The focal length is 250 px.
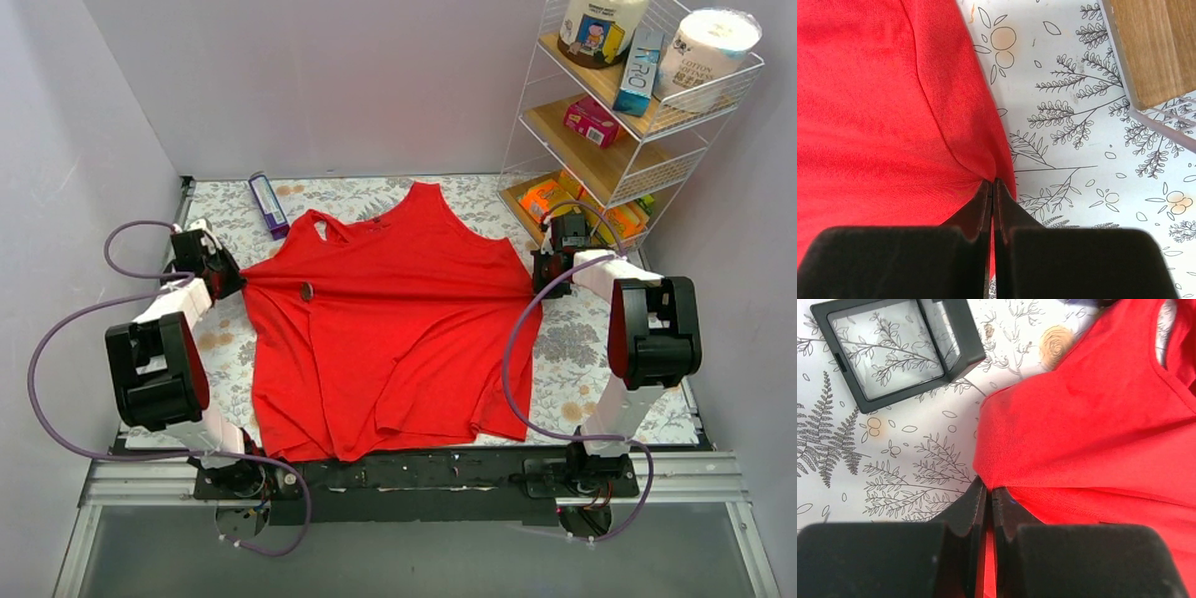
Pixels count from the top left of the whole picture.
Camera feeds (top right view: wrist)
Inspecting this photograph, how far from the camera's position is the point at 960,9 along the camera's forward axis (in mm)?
119

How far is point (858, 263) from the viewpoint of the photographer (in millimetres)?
31

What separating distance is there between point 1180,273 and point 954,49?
0.684 feet

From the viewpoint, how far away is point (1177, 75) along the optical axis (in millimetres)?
109

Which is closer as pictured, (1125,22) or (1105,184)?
(1125,22)

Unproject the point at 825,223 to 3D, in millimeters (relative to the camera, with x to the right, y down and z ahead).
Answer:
(-129, 53, 182)

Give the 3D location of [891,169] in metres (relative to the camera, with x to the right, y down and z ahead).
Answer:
(-0.066, 0.011, 0.154)

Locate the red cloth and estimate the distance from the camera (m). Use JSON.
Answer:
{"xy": [879, 112], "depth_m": 0.139}

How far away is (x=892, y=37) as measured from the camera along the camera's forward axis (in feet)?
0.411

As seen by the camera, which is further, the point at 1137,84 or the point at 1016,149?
the point at 1016,149

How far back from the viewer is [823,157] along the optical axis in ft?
0.505

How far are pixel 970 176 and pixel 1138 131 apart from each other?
9.9 cm

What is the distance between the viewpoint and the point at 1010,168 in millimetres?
146

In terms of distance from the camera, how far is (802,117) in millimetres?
144

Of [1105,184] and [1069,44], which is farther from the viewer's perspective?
[1105,184]

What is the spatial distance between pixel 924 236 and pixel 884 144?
13.0 centimetres

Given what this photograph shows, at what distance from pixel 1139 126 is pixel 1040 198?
0.070 metres

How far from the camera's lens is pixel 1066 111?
0.437 feet
